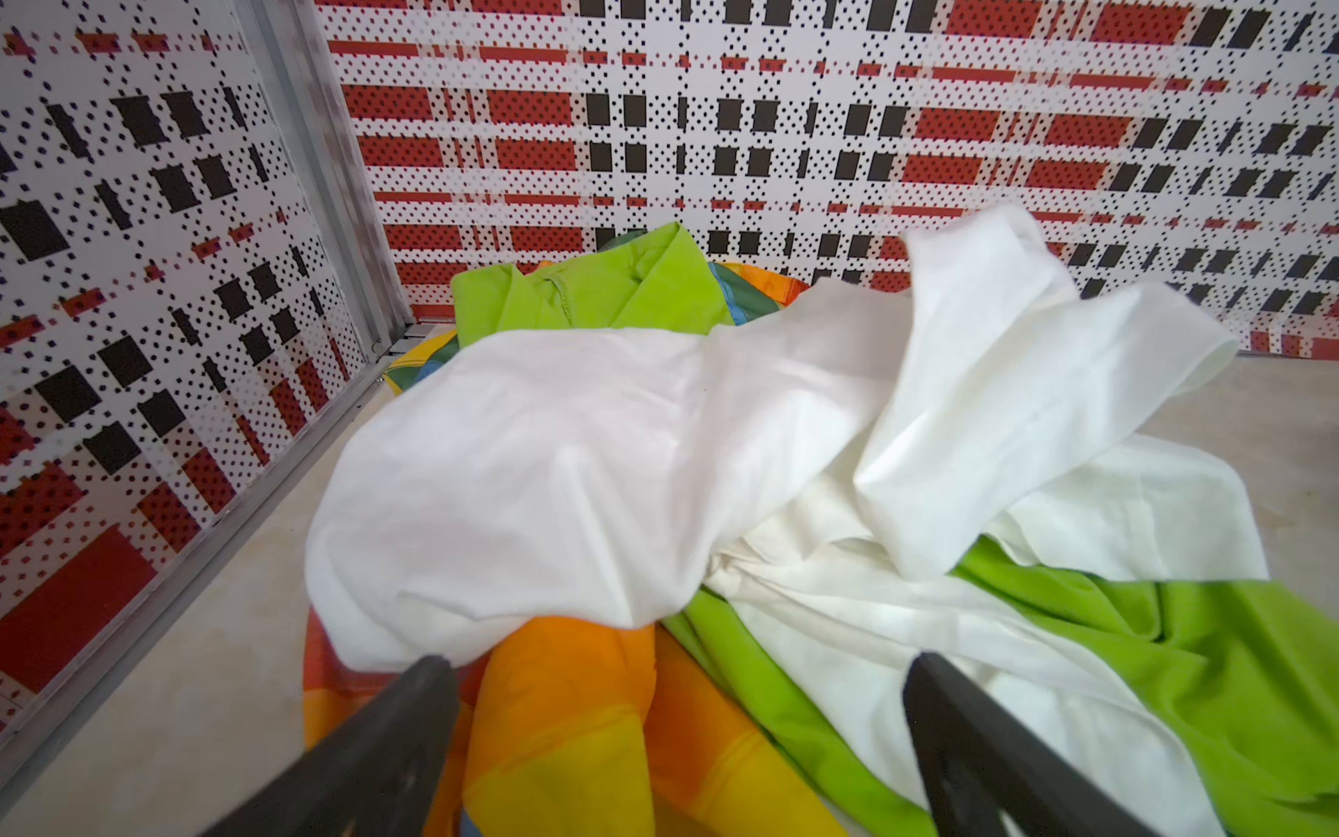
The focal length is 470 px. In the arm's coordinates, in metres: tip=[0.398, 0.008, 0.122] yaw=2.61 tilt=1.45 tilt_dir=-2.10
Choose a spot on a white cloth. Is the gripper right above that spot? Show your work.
White cloth: at (551, 483)
Where the gripper would land: (670, 817)
Error right in the image: about -0.038 m
Error up in the image: about 0.061 m
Image right, in the arm's axes = (cos(yaw), sin(yaw)) = (cos(2.61), sin(2.61)) = (-0.862, 0.507)
Image up, in the arm's axes = (-sin(yaw), cos(yaw)) = (-0.507, -0.862)
Move = error right * image right + error up * image up = -0.038 * (-0.862, 0.507) + 0.061 * (-0.507, -0.862) = (0.002, -0.072) m
Target = tip + move = (0.398, 0.008) + (0.002, -0.072) = (0.400, -0.064) m
Length of the move = sqrt(0.002^2 + (-0.072)^2) = 0.072 m
Lined up (within 0.02 m)? 0.072 >= 0.02, so no
